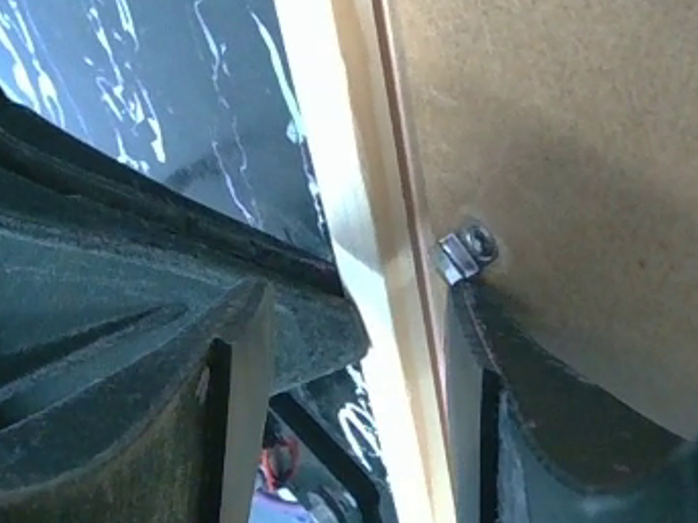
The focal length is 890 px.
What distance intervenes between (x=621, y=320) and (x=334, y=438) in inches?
8.72

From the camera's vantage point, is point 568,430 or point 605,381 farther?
point 605,381

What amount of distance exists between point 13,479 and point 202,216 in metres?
0.101

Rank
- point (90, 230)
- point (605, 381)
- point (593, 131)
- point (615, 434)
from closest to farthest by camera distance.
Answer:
point (615, 434)
point (593, 131)
point (605, 381)
point (90, 230)

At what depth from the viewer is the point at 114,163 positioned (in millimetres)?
169

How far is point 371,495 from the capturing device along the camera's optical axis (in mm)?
322

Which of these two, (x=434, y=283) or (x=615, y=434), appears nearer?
(x=615, y=434)

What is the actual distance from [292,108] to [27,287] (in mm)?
70

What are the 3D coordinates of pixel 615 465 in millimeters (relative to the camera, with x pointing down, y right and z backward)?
(16, 21, -71)

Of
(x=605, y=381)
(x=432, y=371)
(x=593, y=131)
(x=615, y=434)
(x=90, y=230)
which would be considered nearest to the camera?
(x=615, y=434)

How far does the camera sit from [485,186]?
0.417 ft

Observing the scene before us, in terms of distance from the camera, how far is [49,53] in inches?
13.67

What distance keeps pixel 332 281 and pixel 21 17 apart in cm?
24.5

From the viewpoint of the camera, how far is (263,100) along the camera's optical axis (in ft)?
0.675

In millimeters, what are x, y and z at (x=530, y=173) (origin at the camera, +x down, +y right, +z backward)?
(-12, 24, -117)

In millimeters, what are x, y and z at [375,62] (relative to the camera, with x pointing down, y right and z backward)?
(-30, 4, -133)

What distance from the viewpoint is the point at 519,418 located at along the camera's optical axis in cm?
8.6

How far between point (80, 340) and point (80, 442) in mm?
79

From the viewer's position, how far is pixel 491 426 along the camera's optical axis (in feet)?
0.311

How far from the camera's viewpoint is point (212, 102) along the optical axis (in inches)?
9.20

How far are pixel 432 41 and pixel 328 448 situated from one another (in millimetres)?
234

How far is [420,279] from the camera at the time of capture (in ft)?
0.523

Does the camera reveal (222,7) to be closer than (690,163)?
No
